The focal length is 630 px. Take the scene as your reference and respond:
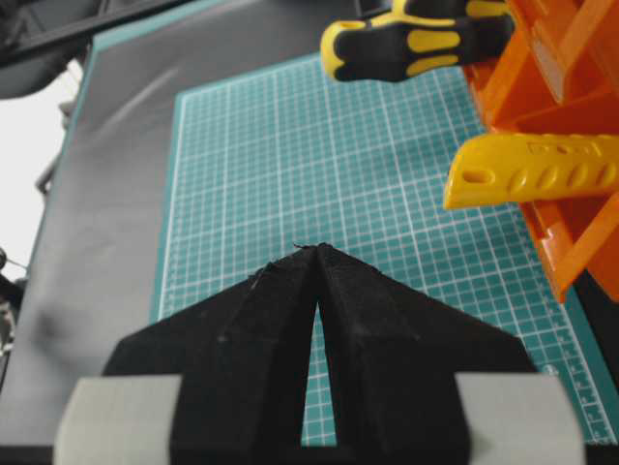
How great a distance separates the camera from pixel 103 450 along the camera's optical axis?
0.210ft

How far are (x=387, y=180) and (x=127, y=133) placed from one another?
278 millimetres

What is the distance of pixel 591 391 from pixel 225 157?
342mm

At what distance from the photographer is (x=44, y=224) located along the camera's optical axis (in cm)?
56.6

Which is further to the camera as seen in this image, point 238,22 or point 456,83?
point 238,22

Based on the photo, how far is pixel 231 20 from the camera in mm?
676

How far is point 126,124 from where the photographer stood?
0.62 metres

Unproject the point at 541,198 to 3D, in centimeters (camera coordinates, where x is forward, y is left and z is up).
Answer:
(23.1, -8.6, 1.6)

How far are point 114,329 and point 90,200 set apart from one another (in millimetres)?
151

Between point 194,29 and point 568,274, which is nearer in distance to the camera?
point 568,274

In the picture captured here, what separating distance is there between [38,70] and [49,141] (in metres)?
0.70

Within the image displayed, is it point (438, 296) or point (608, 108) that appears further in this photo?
point (438, 296)

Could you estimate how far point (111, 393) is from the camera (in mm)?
70

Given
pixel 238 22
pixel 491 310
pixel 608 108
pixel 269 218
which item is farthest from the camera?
pixel 238 22

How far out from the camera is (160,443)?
6.4cm

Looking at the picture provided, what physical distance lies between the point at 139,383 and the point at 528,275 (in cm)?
35.8

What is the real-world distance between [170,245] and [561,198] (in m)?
0.34

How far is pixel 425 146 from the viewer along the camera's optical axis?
486 mm

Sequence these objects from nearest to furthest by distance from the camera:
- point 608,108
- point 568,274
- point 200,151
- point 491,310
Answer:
point 568,274 → point 608,108 → point 491,310 → point 200,151

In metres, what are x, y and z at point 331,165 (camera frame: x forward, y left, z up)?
(0.504, -0.020, 0.061)

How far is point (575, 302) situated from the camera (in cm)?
37.0

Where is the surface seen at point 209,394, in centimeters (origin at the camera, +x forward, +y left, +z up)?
(7.0, 1.1, -1.7)

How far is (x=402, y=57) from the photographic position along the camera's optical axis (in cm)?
28.2
